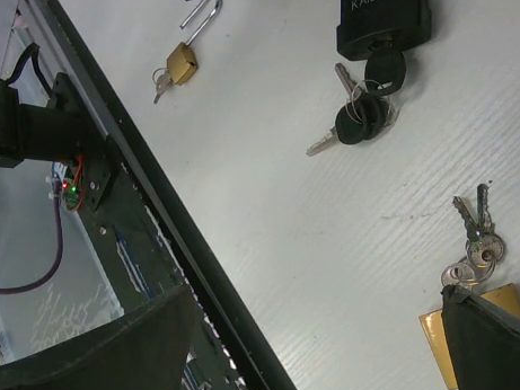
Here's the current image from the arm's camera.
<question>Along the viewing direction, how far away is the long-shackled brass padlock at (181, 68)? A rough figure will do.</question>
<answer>Roughly 398 mm from the viewpoint.</answer>
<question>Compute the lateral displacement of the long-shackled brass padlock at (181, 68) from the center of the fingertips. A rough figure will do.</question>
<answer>About 126 mm to the left, I think.</answer>
